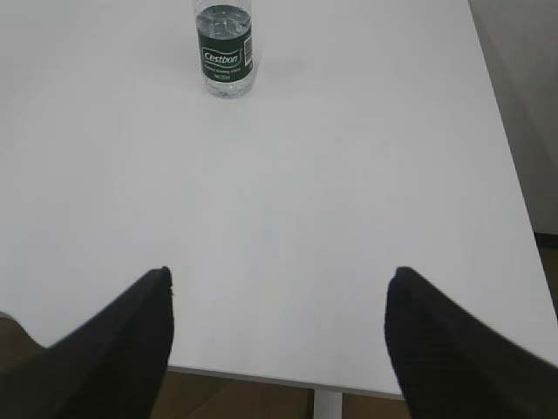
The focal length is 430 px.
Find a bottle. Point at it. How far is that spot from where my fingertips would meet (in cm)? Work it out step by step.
Where the fingertips would meet: pixel (276, 283), depth ~ 12.1 cm
Bottle: pixel (224, 48), depth ~ 43.7 cm
Forward = object depth - fingertip depth = 43.7 - 12.1 = 31.6 cm
Right of the fingertips ~ -5.6 cm
Down from the fingertips ~ -17.3 cm
Distance = sqrt(forward**2 + right**2 + down**2) = sqrt(31.6**2 + (-5.6)**2 + (-17.3)**2) = 36.5 cm
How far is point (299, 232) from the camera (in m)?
0.391
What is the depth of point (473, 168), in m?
0.443
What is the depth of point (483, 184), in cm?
43.1
